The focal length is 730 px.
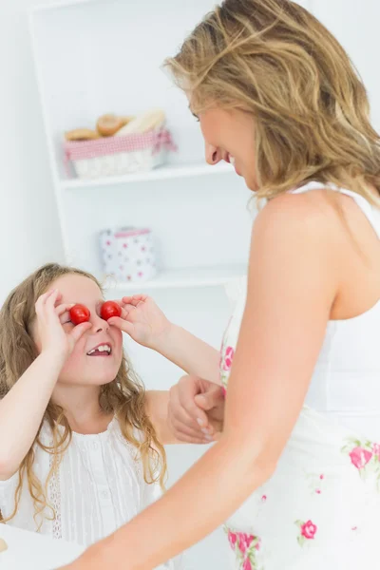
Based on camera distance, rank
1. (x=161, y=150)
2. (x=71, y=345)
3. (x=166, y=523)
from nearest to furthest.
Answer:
(x=166, y=523)
(x=71, y=345)
(x=161, y=150)

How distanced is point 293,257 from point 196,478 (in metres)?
0.22

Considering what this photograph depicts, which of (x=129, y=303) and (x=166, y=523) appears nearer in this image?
(x=166, y=523)

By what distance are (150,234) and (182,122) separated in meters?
0.38

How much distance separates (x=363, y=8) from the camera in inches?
84.7

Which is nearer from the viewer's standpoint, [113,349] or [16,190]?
[113,349]

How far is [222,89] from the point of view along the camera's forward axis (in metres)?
0.78

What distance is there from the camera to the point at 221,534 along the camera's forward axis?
5.89 feet

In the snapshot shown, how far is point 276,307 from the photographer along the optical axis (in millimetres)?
667

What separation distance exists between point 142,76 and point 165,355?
1.36 m

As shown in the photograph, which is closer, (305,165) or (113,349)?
(305,165)

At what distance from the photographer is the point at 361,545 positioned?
0.85 m

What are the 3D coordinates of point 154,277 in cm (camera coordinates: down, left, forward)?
(-2, 12, 239)

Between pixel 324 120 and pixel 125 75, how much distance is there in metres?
1.75

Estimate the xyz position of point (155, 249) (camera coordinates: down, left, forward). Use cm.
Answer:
(-12, 12, 250)

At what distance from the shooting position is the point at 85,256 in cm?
243

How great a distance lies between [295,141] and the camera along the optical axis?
2.53 feet

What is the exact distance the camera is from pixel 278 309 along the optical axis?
2.19 ft

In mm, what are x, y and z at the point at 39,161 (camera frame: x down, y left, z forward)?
(-436, 529, 2564)

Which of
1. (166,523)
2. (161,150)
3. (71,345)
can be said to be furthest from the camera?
(161,150)

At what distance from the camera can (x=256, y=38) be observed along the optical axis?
76cm

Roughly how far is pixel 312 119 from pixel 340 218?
0.40 feet

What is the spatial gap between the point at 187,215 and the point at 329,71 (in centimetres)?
168
